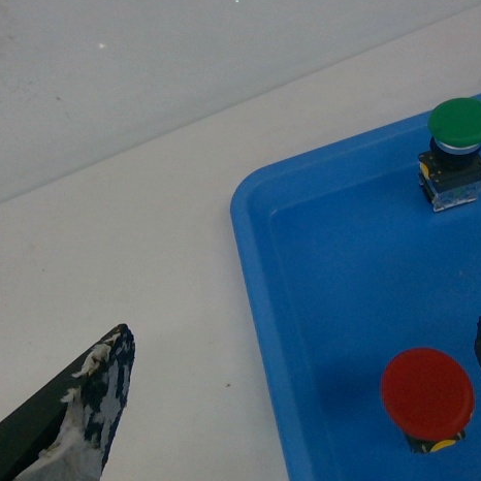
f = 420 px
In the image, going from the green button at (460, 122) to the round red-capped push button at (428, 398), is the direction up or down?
Down

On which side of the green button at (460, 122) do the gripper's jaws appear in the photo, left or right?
Left

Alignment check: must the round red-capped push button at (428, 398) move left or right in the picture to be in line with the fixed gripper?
Left

